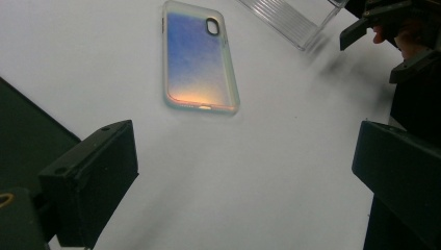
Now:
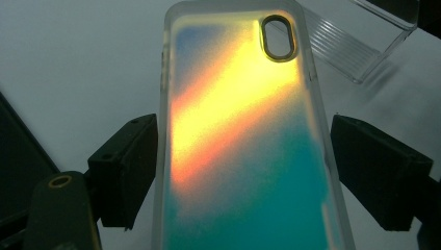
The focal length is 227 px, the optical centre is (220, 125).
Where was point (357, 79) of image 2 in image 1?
[301, 47]
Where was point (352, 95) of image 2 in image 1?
[298, 59]
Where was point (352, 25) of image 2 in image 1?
[296, 0]
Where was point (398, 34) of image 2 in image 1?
[331, 10]
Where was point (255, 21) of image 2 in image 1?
moved
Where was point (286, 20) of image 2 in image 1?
moved
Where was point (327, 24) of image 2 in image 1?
out of view
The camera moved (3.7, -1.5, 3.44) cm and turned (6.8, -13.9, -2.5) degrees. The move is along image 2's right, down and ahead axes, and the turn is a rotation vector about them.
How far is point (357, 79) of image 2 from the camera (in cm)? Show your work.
Same point in image 1: (301, 47)
Lens distortion: small
Without the rotation = (301, 47) rotated by (-6.8, 13.9, 2.5) degrees = (369, 73)
Disparity in x = 369 - 357 = 12 px
Pixels from centre = 369 - 220 = 149 px
Depth = (focal length * move right - pixels from centre * move ahead) / disparity = (227 * 3.7 - 149 * 3.44) / 12 = (839.9 - 512.56) / 12 = 327.34 / 12 = 27.3 cm
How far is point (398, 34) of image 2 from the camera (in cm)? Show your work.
Same point in image 1: (331, 10)
Lens distortion: small
Without the rotation = (331, 10) rotated by (-6.8, 13.9, 2.5) degrees = (406, 33)
Disparity in x = 406 - 398 = 8 px, too small to triangulate
Estimated depth: about 23.0 cm
